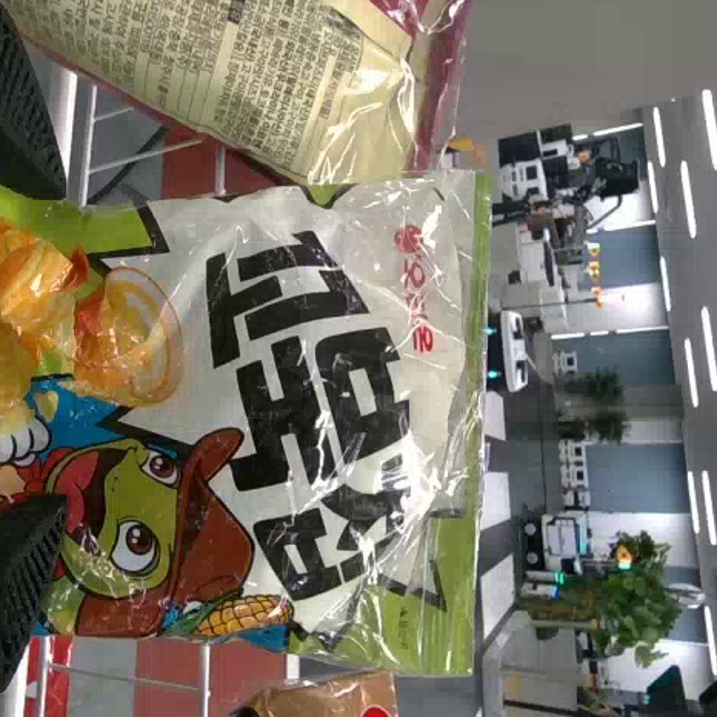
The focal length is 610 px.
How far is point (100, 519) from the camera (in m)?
0.171
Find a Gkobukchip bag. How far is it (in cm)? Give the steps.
Position in the image: (243, 379)
Endpoints: (112, 636), (160, 202)
Span in the image = √((160 - 112)² + (636 - 202)²) = 437 px
Actual span ≈ 12.6 cm
Distance = focal length × actual span / span in the image = 610 × 12.6 / 437 = 17.6 cm
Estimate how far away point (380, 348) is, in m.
0.181
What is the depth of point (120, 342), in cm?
17.6
